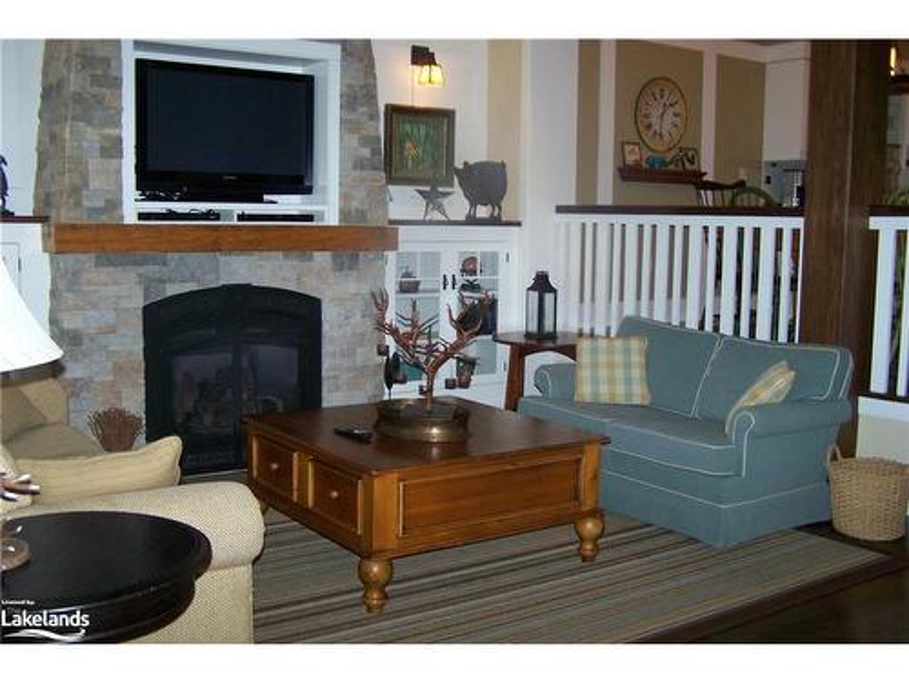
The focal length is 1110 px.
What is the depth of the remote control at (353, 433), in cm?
427.7
